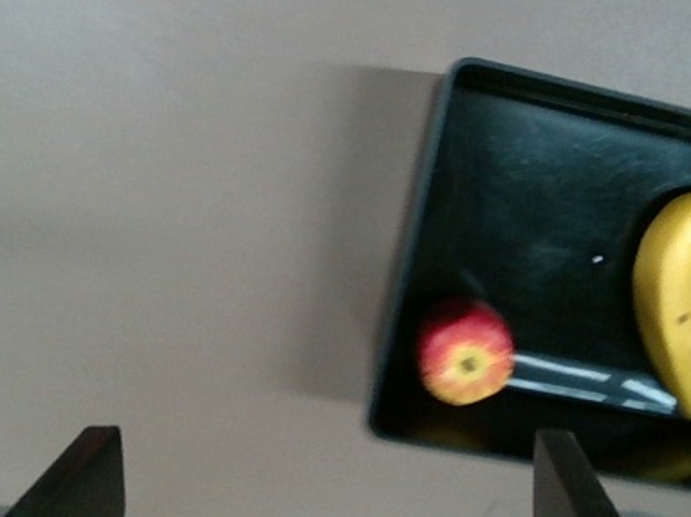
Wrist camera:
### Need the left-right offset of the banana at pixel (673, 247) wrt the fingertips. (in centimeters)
right 22.2 centimeters

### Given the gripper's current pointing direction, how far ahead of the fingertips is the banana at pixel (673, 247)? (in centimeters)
32.7 centimeters

